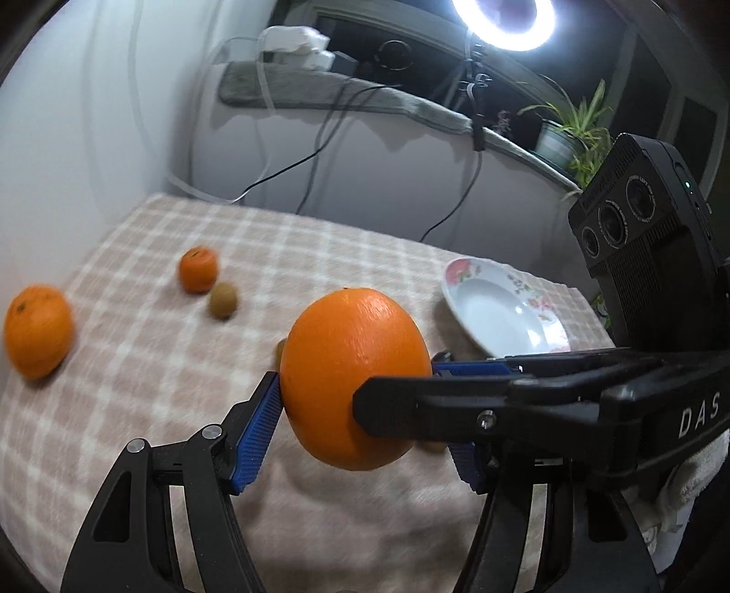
Input: How far does the camera sit from the surface at (536,102)?
Output: 85.5 cm
Input: In terms of depth, which comes first from the camera: the surface at (455,118) or the surface at (288,81)?
Output: The surface at (288,81)
Input: I want to know how far the surface at (438,284) is from the camera.
Output: 32.5 cm
